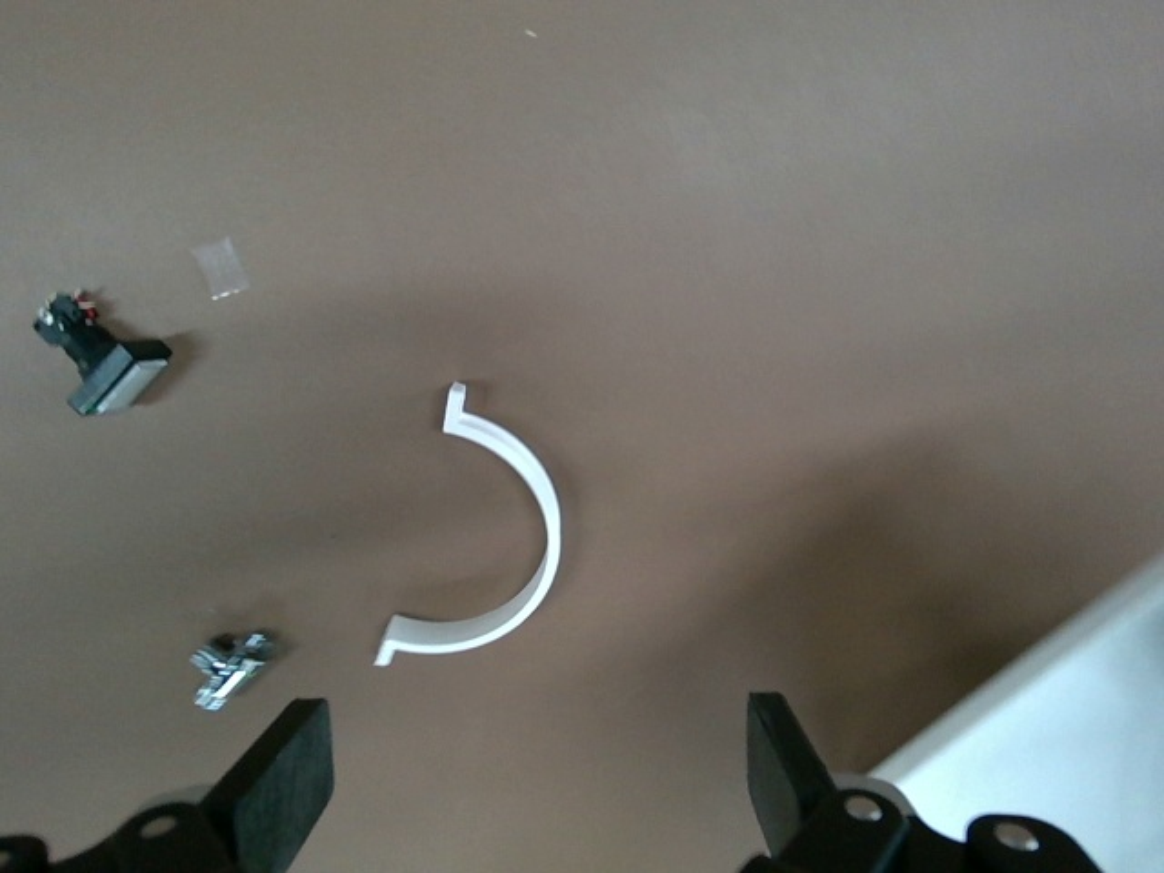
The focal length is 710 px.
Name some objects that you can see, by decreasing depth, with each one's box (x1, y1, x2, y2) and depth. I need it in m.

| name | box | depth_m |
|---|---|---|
| white curved plastic part | [375, 382, 562, 666] | 0.464 |
| clear plastic piece | [191, 236, 249, 300] | 0.399 |
| black electronic component | [35, 291, 171, 415] | 0.386 |

